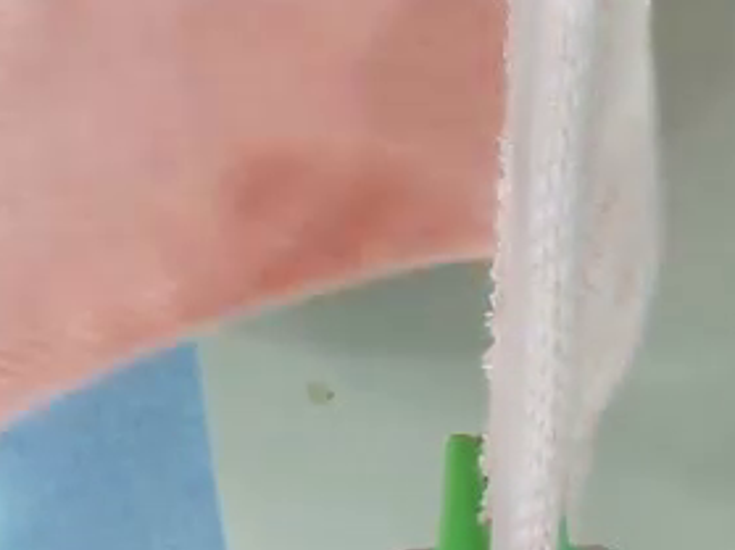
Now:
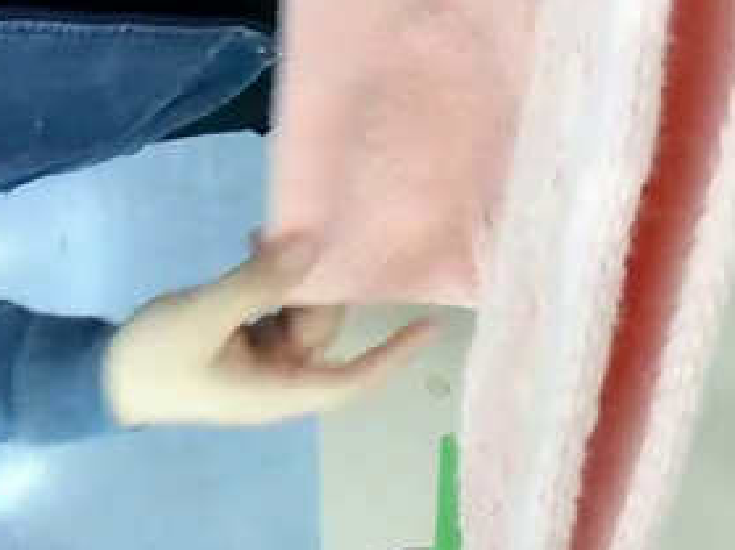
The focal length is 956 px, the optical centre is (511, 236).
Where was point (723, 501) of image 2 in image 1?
[609, 485]
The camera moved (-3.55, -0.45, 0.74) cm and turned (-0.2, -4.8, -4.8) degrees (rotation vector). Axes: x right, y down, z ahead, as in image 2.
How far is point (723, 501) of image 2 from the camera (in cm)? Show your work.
Match in image 1: (609, 485)
Lens distortion: too large to triangulate
Estimated depth ~ 59.1 cm
